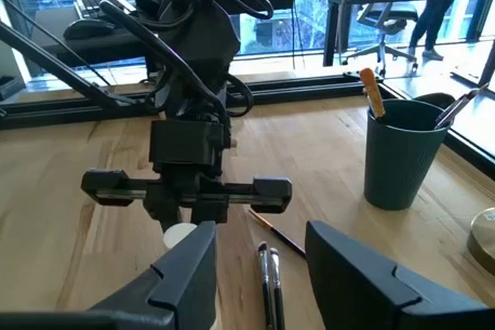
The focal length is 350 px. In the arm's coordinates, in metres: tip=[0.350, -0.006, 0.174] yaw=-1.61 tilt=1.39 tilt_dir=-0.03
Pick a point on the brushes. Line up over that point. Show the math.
Brushes: pixel (267, 287)
Spot straight below the gripper: below the picture
Error right in the picture ~ 0.008 m
Error up in the picture ~ 0.131 m
Picture right, in the arm's axes = (cos(yaw), sin(yaw)) = (cos(-1.61), sin(-1.61)) = (-0.039, -0.999)
Picture up, in the arm's axes = (-sin(yaw), cos(yaw)) = (0.999, -0.039)
Move = error right * picture right + error up * picture up = 0.008 * (-0.039, -0.999) + 0.131 * (0.999, -0.039) = (0.131, -0.013) m
Goal = tip + move = (0.350, -0.006) + (0.131, -0.013) = (0.481, -0.019) m
Length of the move = sqrt(0.131**2 + (-0.013)**2) = 0.132 m
Already lined up (within 0.02 m)? 0.132 >= 0.02, so no
